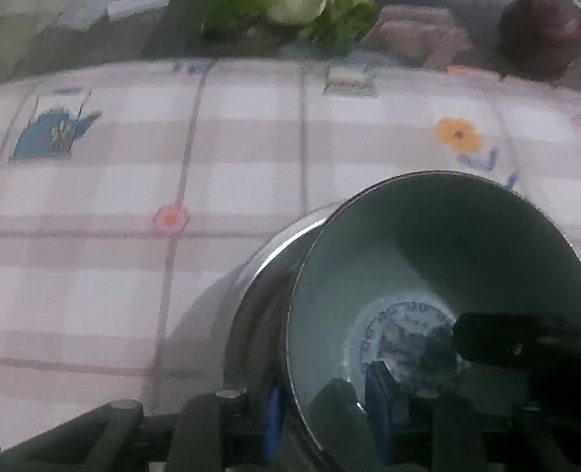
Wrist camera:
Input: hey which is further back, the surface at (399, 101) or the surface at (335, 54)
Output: the surface at (335, 54)
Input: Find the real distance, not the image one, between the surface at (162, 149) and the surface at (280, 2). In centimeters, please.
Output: 22.7 centimetres
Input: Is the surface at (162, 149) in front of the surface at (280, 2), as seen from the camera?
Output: yes
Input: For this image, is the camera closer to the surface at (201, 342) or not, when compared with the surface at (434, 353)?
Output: no
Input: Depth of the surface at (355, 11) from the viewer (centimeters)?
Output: 44.5 centimetres
